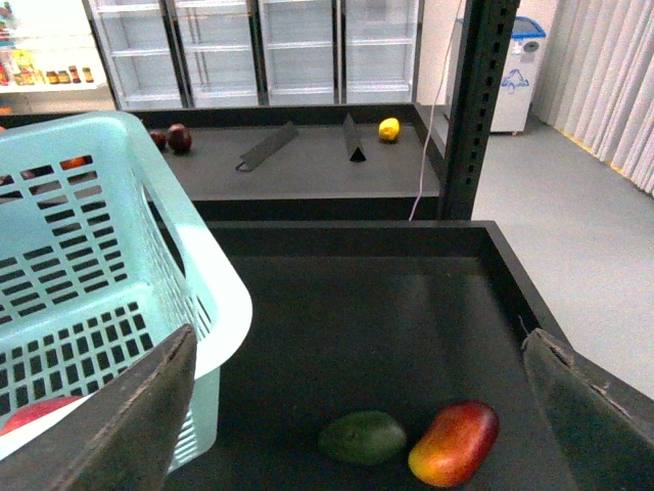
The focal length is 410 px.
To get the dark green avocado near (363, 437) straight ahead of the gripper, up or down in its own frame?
Down
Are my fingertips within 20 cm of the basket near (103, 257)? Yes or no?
No
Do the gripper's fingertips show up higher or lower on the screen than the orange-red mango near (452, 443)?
Higher
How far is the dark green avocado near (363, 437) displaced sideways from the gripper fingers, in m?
0.031 m right
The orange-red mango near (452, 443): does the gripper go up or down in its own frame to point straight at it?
Down
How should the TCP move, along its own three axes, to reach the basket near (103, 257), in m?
0.236 m left; 0.142 m down; 0.276 m forward
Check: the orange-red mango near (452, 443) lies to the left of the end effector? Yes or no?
No
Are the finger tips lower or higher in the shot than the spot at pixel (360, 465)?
Higher
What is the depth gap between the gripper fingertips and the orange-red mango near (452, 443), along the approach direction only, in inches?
7.7 in
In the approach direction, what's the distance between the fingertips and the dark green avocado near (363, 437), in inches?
8.3 in
